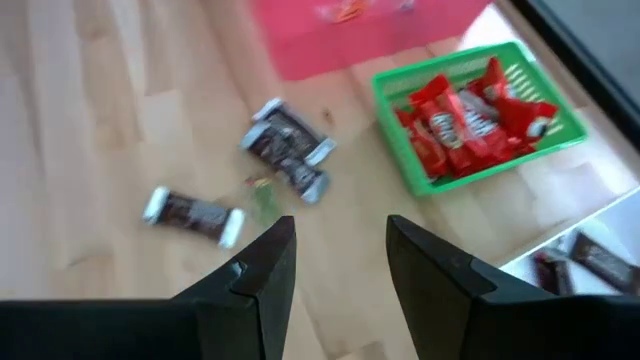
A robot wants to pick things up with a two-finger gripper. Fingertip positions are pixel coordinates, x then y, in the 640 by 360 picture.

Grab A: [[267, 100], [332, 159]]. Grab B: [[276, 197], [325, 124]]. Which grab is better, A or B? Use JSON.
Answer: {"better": "B", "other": "blocked"}

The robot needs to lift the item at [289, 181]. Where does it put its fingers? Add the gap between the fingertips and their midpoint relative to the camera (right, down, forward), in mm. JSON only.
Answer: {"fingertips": [[261, 178], [319, 122]], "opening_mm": 79, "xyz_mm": [-24, -27, 303]}

